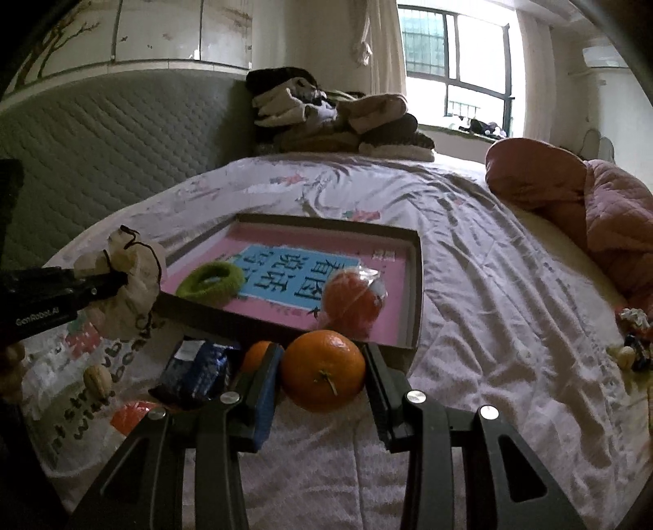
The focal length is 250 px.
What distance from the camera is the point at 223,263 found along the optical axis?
0.274 metres

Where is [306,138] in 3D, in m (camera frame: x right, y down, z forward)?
(-0.095, -0.784, 1.175)

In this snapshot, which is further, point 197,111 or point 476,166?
point 476,166

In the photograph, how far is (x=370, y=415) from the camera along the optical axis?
154mm

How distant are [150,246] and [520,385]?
12.48 inches

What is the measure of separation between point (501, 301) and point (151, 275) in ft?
1.125

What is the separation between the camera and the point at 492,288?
0.836 ft

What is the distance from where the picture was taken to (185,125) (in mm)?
795

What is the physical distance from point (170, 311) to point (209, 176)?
28.17 inches

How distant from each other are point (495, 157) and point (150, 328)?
98.7 cm

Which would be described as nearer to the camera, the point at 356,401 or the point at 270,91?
the point at 356,401

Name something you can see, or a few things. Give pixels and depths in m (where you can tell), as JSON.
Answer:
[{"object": "wrapped orange", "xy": [350, 304], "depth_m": 0.180}, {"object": "blue snack packet", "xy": [196, 371], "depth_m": 0.151}, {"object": "green hair scrunchie", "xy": [210, 281]}, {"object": "pink quilt", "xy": [591, 215]}, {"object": "walnut", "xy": [97, 379]}]

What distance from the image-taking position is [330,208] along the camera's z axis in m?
0.478

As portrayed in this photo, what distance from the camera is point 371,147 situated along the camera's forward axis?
1073mm

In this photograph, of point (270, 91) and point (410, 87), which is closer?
point (270, 91)

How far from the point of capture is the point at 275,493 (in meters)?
0.110

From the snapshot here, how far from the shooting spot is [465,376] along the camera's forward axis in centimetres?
16.7

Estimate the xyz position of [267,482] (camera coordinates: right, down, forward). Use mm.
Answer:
(-34, 120, 115)
